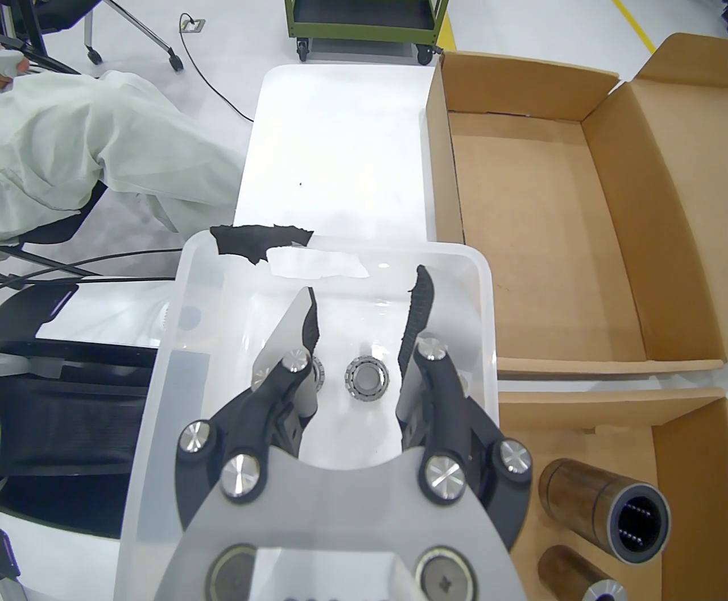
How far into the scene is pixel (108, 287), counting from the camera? roughly 50.0 centimetres
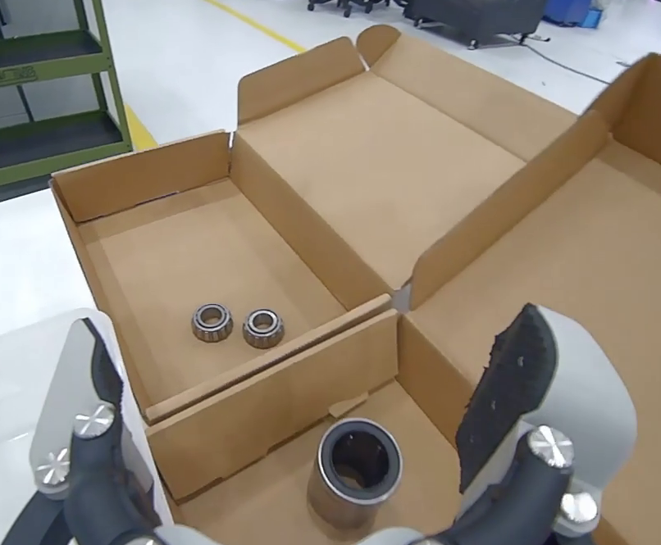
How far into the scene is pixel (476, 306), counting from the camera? roughly 29.0 centimetres
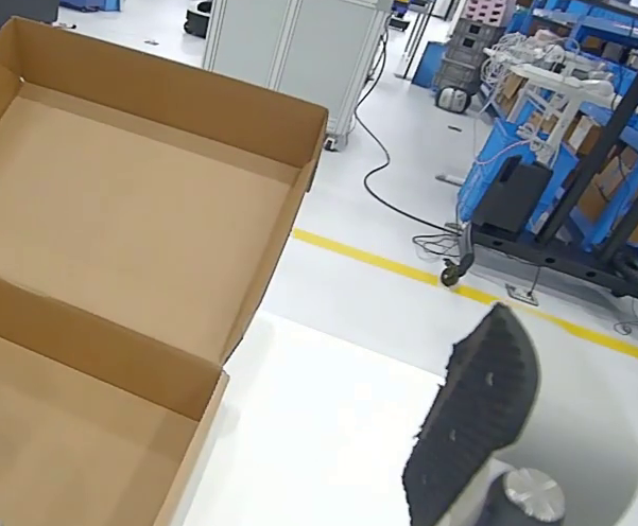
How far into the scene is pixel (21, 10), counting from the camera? roughly 311.4 centimetres
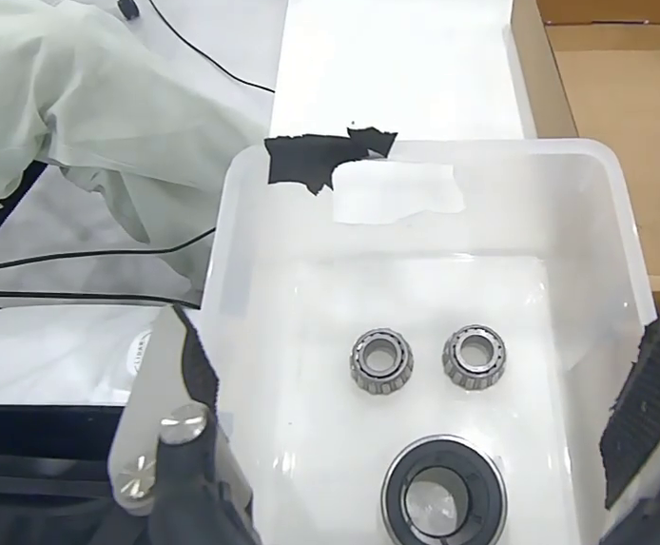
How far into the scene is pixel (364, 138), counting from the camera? roughly 23.0 centimetres
